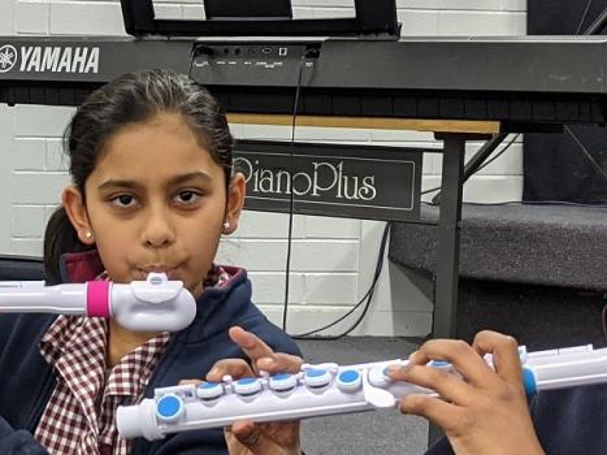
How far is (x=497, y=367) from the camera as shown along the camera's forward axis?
110cm

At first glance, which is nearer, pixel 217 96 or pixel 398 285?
pixel 217 96

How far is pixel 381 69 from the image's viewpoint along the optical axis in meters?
2.32

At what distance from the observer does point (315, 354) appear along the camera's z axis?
465 cm

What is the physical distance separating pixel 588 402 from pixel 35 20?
135 inches

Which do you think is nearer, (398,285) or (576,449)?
(576,449)

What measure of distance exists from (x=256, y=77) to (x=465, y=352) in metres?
1.34

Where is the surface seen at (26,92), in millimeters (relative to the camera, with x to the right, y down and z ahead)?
(-515, -253, 2600)

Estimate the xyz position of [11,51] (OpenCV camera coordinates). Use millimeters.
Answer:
(-539, -329, 2574)

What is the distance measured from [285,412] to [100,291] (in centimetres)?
25

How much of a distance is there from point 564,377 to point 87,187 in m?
0.64

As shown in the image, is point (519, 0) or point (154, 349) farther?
point (519, 0)

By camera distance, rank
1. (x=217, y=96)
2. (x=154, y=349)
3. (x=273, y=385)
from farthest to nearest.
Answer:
(x=217, y=96)
(x=154, y=349)
(x=273, y=385)

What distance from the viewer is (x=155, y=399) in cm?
120

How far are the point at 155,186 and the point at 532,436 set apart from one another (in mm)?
552

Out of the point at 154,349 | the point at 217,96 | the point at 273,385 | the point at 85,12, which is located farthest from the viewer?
the point at 85,12

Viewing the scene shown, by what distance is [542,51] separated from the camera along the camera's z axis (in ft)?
7.36

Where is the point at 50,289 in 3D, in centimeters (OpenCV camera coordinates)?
(-24, 6, 133)

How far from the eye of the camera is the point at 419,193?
2.43 metres

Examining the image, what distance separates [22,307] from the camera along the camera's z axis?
1327 mm

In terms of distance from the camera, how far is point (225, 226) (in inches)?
61.2

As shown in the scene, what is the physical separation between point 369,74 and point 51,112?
2399 millimetres

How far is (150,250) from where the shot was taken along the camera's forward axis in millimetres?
1453
